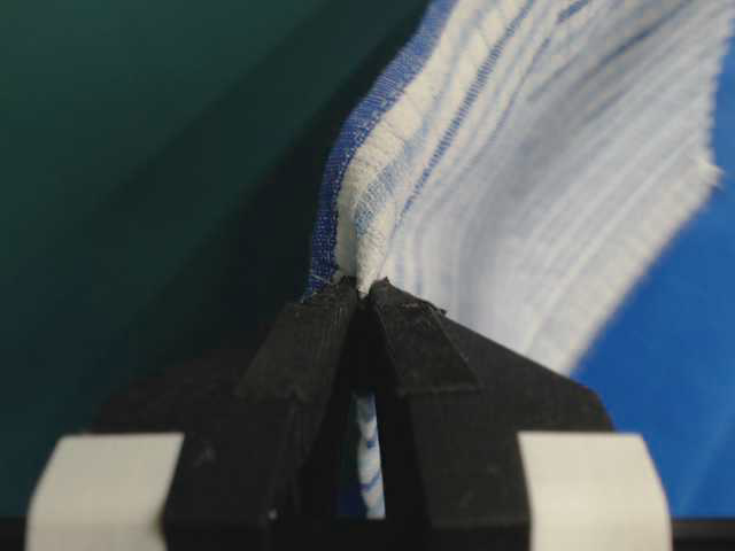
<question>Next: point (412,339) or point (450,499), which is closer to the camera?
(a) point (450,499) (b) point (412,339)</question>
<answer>(a)</answer>
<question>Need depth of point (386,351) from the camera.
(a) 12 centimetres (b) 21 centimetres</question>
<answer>(a)</answer>
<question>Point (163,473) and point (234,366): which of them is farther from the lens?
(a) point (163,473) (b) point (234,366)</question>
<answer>(b)</answer>
